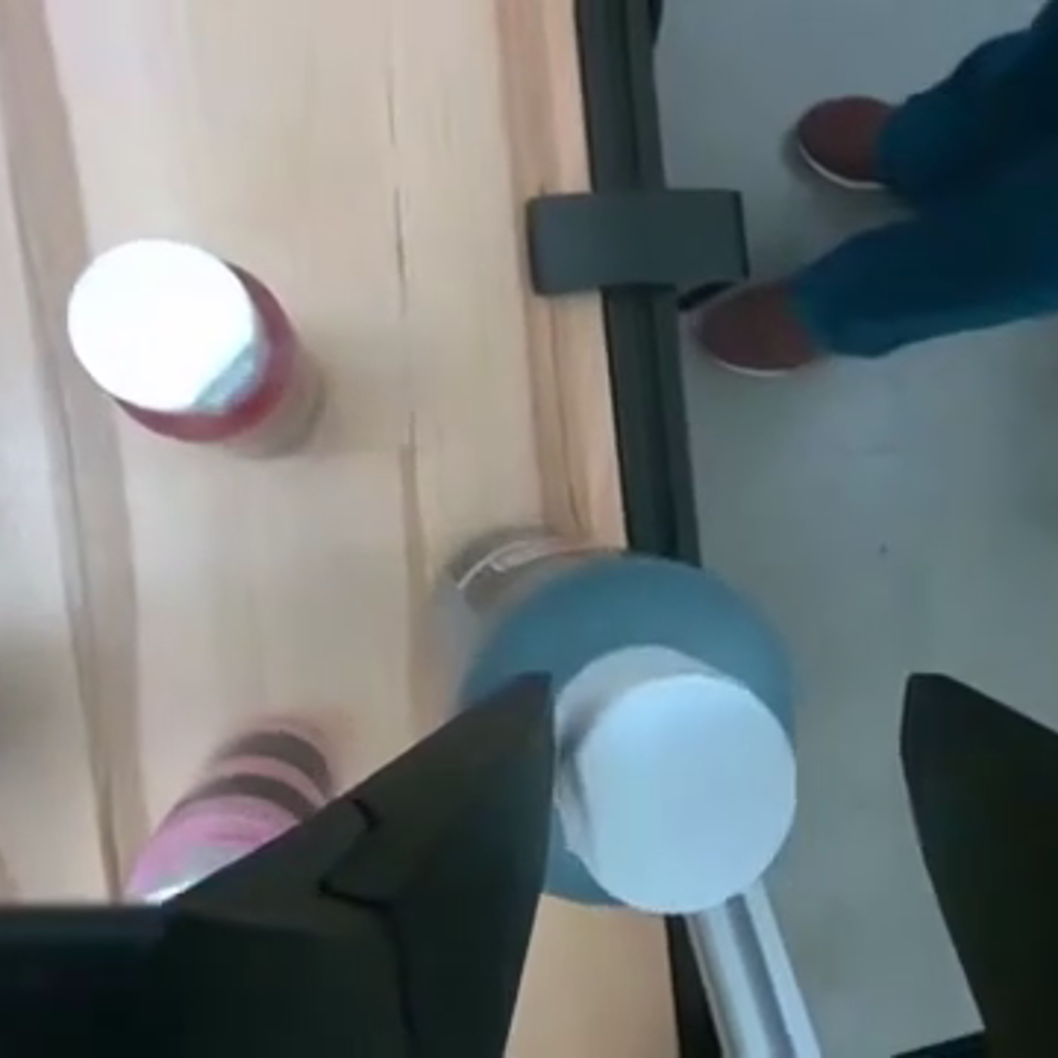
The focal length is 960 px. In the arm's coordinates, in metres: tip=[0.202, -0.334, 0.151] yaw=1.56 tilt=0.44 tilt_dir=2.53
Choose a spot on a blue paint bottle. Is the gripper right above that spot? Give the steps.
Blue paint bottle: at (659, 650)
Spot straight below the gripper: (749, 704)
Error right in the image ≈ -0.008 m
Error up in the image ≈ 0.005 m
Image right, in the arm's axes = (cos(yaw), sin(yaw)) = (cos(1.56), sin(1.56)) = (0.011, 1.000)
Image up, in the arm's axes = (-sin(yaw), cos(yaw)) = (-1.000, 0.011)
Move = error right · image right + error up · image up = -0.008 · (0.011, 1.000) + 0.005 · (-1.000, 0.011) = (-0.005, -0.008) m
New position = tip + move = (0.202, -0.334) + (-0.005, -0.008) = (0.197, -0.342) m
Length of the move = √((-0.005)² + (-0.008)²) = 0.009 m
Lined up (within 0.02 m)? 0.009 < 0.02, so yes
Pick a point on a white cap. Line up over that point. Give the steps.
White cap: at (677, 774)
Spot straight below the gripper: (749, 704)
Error right in the image ≈ -0.010 m
Error up in the image ≈ -0.007 m
Image right, in the arm's axes = (cos(yaw), sin(yaw)) = (cos(1.56), sin(1.56)) = (0.011, 1.000)
Image up, in the arm's axes = (-sin(yaw), cos(yaw)) = (-1.000, 0.011)
Move = error right · image right + error up · image up = -0.010 · (0.011, 1.000) + (-0.007) · (-1.000, 0.011) = (0.007, -0.010) m
New position = tip + move = (0.202, -0.334) + (0.007, -0.010) = (0.209, -0.344) m
Length of the move = √(0.007² + (-0.010)²) = 0.012 m
Lined up to begin with (within 0.02 m)? 0.012 < 0.02, so yes
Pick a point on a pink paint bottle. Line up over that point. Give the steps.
Pink paint bottle: at (180, 336)
Spot straight below the gripper: (749, 704)
Error right in the image ≈ -0.074 m
Error up in the image ≈ 0.051 m
Image right, in the arm's axes = (cos(yaw), sin(yaw)) = (cos(1.56), sin(1.56)) = (0.011, 1.000)
Image up, in the arm's axes = (-sin(yaw), cos(yaw)) = (-1.000, 0.011)
Move = error right · image right + error up · image up = -0.074 · (0.011, 1.000) + 0.051 · (-1.000, 0.011) = (-0.052, -0.073) m
New position = tip + move = (0.202, -0.334) + (-0.052, -0.073) = (0.150, -0.407) m
Length of the move = √((-0.052)² + (-0.073)²) = 0.090 m
Lined up to begin with (within 0.02 m)? 0.090 ≥ 0.02, so no
